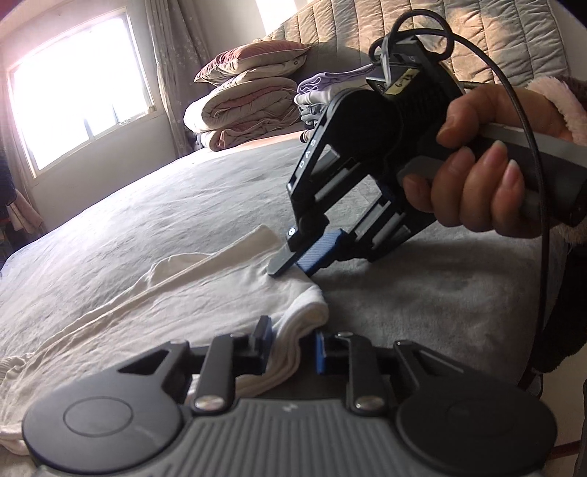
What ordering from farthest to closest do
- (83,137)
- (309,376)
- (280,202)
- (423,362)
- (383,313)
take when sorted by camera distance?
(83,137)
(280,202)
(383,313)
(309,376)
(423,362)

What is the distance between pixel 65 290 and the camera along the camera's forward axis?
347mm

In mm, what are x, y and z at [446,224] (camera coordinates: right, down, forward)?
(94, -20, 145)

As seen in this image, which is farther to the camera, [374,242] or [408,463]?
[374,242]

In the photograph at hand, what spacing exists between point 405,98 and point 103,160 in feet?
8.92

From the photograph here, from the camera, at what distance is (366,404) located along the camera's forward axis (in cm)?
5.9

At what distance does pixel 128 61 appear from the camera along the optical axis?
1.84 m

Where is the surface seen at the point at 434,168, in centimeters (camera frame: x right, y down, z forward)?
(8.6, -5.3, 14.1)

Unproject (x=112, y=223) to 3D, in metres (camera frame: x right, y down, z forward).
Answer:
(-0.485, -0.095, 0.633)

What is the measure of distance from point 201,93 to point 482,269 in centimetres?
276.2

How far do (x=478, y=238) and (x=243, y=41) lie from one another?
2303 mm

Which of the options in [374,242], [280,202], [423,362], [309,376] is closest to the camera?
[423,362]

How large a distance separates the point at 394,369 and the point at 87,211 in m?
1.58

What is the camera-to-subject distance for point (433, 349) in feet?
0.42

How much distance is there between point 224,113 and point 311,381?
1198 millimetres

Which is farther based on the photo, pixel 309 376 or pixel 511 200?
pixel 309 376

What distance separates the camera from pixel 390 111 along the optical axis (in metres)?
0.14

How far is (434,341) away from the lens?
13.3 centimetres

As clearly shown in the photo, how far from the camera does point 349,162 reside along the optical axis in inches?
6.62

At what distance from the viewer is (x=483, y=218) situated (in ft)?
0.38

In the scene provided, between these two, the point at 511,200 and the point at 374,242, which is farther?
the point at 374,242

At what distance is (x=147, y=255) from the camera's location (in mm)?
352

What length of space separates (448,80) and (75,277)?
55.8 centimetres
